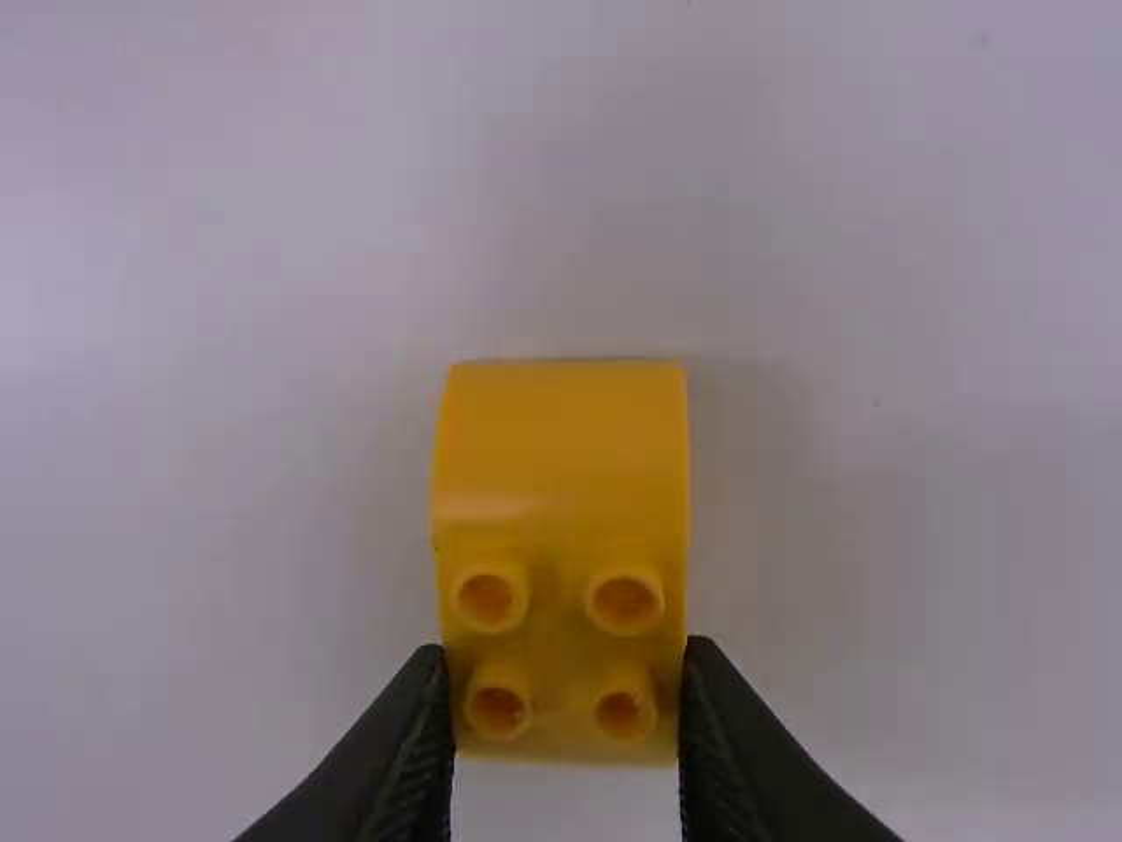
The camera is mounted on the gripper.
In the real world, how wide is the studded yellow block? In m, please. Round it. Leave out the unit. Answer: 0.03
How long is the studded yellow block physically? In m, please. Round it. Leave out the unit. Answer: 0.05
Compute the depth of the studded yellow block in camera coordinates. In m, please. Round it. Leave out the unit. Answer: 0.08
